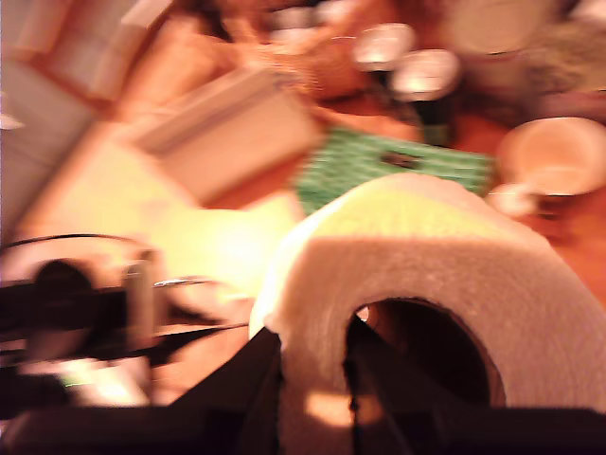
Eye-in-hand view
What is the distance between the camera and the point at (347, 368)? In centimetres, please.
10.9 cm
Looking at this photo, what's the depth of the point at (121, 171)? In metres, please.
0.796 m
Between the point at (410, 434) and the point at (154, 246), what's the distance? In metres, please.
0.677 m
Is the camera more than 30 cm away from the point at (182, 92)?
Yep
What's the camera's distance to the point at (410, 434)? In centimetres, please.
6.6 cm
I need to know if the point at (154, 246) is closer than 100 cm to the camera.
Yep
